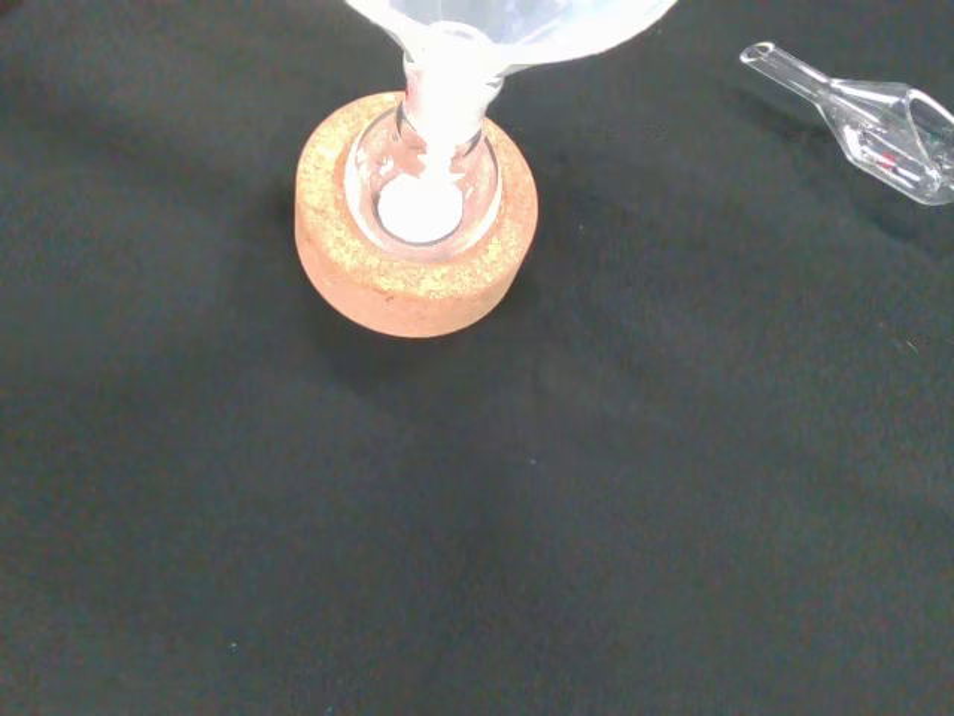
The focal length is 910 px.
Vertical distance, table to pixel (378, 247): 1.2 inches.
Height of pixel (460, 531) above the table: 0.0 inches.
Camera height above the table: 11.0 inches.
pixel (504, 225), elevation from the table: 1.2 inches.
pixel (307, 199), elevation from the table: 1.2 inches.
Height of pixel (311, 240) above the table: 1.0 inches.
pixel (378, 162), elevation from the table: 1.7 inches.
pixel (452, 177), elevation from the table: 2.0 inches.
